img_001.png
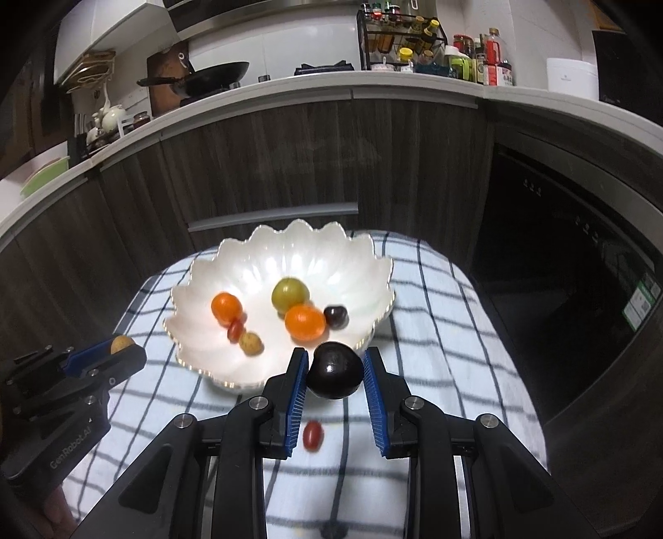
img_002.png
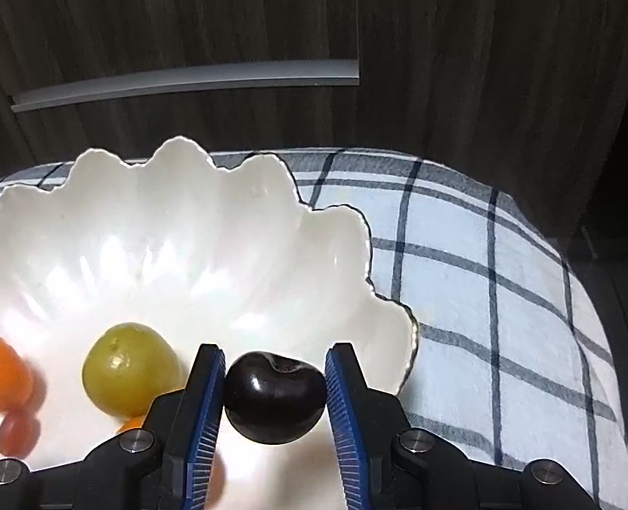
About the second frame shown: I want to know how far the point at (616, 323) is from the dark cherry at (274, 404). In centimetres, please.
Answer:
65.7 centimetres
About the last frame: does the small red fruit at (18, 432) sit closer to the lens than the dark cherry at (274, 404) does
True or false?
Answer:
False
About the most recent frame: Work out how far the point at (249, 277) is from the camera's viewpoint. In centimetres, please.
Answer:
24.5 centimetres
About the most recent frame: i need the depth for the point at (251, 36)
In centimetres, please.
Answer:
52.8 centimetres
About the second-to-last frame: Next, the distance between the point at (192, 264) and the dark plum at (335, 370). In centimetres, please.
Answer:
30.9 centimetres
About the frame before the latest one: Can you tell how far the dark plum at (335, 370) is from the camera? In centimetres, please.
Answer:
10.9 centimetres
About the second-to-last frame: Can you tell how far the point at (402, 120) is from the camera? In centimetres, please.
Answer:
55.2 centimetres
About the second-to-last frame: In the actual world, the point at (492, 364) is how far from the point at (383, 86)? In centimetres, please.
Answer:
64.7 centimetres
